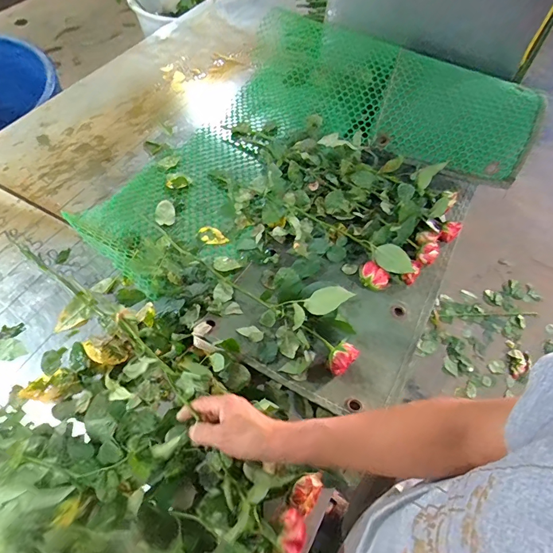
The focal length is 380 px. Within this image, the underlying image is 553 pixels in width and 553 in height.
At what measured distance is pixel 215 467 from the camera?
487 millimetres

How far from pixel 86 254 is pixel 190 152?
1.126ft

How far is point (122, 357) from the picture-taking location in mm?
597

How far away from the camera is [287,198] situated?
0.794 meters

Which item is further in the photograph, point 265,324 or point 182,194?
point 182,194

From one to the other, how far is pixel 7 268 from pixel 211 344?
0.407 metres

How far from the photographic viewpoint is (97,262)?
0.703 metres

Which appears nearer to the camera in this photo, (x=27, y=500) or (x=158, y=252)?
(x=27, y=500)

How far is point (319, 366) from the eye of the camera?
0.616 m

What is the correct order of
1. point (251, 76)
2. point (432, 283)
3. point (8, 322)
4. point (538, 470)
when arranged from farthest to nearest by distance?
1. point (251, 76)
2. point (432, 283)
3. point (8, 322)
4. point (538, 470)

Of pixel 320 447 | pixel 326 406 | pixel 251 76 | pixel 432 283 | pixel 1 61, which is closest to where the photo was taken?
pixel 320 447

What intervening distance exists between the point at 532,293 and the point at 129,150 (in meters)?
1.644

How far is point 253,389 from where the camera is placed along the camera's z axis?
584 mm

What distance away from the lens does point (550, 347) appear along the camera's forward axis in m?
1.503

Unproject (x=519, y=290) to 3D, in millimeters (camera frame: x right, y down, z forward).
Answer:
(1025, 59, 1616)

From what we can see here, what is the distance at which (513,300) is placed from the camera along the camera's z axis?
1595mm

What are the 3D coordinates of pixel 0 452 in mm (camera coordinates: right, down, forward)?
(-356, 228, 494)

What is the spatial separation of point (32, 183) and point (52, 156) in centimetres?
8.4

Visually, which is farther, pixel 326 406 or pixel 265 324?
pixel 265 324

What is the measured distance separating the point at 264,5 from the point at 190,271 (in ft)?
3.767

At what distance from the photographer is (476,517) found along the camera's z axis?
267mm

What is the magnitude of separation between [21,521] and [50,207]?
0.580m

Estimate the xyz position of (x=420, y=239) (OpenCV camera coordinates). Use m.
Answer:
(0.282, -0.073, 0.751)
